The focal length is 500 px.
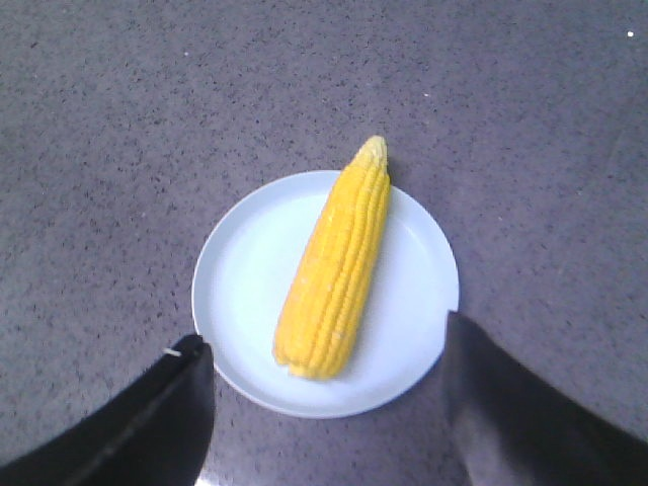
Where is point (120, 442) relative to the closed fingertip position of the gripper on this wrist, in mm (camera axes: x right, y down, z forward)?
(-32, -2, -44)

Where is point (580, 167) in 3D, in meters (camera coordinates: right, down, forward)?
(0.204, -0.050, 0.395)

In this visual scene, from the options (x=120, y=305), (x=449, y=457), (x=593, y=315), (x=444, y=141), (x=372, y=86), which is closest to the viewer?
(x=449, y=457)

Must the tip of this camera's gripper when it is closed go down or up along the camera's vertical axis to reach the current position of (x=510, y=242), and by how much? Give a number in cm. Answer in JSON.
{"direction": "up", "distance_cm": 2.4}

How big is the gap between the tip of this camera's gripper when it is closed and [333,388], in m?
0.219

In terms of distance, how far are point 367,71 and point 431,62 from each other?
59 mm

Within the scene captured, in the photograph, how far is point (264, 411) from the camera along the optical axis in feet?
1.074

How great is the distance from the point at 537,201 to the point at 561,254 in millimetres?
45

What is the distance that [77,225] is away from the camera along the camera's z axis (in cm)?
40.1

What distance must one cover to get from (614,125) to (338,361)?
303mm

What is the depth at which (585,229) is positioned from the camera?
1.217ft

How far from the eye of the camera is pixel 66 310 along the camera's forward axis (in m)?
0.368

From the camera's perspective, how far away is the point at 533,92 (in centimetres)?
43.2

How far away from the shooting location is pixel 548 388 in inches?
3.38

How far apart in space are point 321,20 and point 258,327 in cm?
31.0

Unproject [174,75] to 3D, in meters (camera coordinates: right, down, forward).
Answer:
(-0.137, -0.146, 0.468)

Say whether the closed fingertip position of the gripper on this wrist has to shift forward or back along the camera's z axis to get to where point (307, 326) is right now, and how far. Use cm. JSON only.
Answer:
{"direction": "forward", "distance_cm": 18.7}

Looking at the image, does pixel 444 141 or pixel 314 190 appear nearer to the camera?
pixel 314 190

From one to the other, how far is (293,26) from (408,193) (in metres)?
0.217

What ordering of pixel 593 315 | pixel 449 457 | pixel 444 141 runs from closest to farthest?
pixel 449 457
pixel 593 315
pixel 444 141

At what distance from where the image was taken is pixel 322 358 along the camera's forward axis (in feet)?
0.981

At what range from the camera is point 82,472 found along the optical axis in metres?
0.065

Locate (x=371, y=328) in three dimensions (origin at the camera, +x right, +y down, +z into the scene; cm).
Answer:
(3.5, 6.7, 34.4)

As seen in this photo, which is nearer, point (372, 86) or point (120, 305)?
point (120, 305)

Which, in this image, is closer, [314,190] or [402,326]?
[402,326]

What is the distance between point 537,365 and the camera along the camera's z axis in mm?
329

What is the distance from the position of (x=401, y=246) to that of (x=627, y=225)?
0.167 meters
